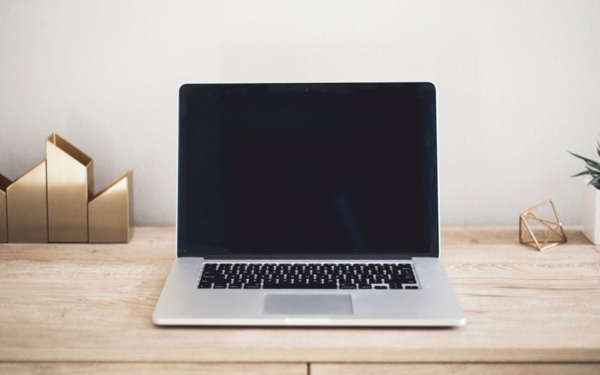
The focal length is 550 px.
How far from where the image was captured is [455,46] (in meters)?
1.19

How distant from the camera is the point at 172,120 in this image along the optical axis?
123 cm

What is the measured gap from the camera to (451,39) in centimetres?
119

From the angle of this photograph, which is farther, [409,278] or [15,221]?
[15,221]

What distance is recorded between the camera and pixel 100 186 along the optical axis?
1.27 metres

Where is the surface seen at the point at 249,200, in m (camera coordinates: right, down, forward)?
(-0.10, 0.03, 1.04)

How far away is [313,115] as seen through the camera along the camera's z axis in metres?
1.03

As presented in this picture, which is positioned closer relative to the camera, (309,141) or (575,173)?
(309,141)

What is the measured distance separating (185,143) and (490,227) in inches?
27.3

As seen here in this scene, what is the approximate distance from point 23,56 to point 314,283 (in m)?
0.83

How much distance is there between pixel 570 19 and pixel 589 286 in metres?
0.59

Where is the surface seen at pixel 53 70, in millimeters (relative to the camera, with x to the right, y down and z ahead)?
(-546, -258, 1208)

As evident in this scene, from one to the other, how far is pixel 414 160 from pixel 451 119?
0.25m

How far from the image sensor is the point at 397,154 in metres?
1.03

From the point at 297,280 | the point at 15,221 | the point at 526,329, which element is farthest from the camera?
the point at 15,221

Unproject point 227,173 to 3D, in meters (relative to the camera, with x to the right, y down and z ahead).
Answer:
(-0.14, -0.03, 1.04)

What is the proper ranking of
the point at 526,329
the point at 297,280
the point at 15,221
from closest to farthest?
1. the point at 526,329
2. the point at 297,280
3. the point at 15,221

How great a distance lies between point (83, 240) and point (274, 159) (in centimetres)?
45

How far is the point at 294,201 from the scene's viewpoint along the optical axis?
1036mm

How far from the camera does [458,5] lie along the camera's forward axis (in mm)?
1171

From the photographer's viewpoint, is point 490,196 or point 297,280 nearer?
point 297,280

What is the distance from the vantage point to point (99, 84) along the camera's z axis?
1.21 m

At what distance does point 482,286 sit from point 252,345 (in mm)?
421
